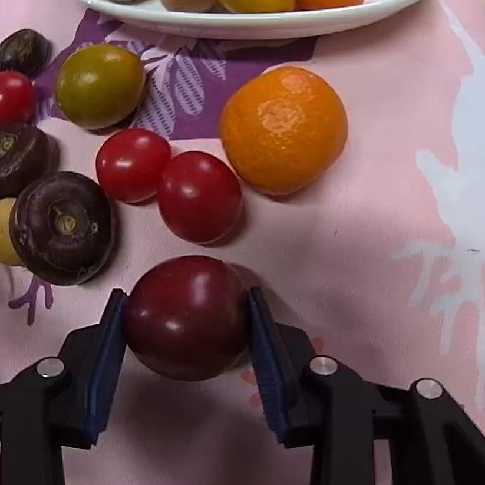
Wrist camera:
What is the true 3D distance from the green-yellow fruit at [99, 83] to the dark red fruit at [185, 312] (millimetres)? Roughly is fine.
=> 99
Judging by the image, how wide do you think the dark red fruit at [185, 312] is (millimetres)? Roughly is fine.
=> 38
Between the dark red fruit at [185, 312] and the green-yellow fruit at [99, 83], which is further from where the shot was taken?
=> green-yellow fruit
